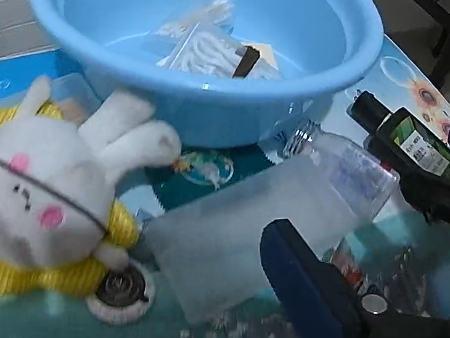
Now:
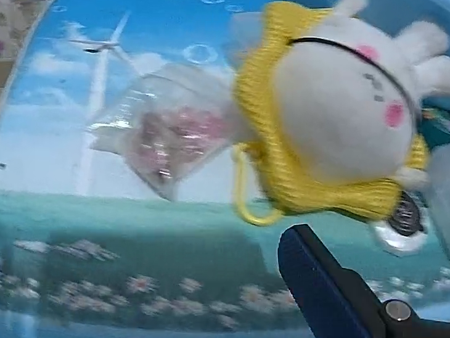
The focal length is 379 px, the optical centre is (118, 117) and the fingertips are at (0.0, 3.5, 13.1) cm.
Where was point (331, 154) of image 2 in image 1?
[7, 254]
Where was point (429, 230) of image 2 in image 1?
[157, 297]
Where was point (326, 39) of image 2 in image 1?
out of view
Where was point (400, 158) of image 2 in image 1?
[87, 243]
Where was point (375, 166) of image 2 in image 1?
[50, 259]
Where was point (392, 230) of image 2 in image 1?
[102, 304]
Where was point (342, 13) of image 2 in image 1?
[24, 112]
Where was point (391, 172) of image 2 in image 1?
[88, 254]
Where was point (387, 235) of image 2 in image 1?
[98, 308]
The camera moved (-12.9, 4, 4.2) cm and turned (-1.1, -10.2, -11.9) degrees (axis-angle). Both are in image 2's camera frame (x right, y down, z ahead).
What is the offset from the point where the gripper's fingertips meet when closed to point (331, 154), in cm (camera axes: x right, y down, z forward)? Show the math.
Match in image 1: (7, 254)
Lens distortion: too large to triangulate
Estimated depth: about 14.5 cm
Right of the camera: about 9.2 cm
Down from the camera: about 1.6 cm
From the fingertips = (right, down, depth) - fingertips = (9.2, 1.6, 14.5) - (0.0, 3.5, 13.1) = (9.2, -1.9, 1.4) cm
Between the fingers? no
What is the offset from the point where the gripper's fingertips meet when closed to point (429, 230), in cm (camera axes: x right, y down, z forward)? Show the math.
Match in image 1: (157, 297)
Lens distortion: too large to triangulate
Estimated depth: about 14.7 cm
Right of the camera: about 16.9 cm
Down from the camera: about 6.2 cm
From the fingertips = (right, down, depth) - fingertips = (16.9, 6.2, 14.7) - (0.0, 3.5, 13.1) = (16.9, 2.7, 1.6) cm
Between the fingers? no
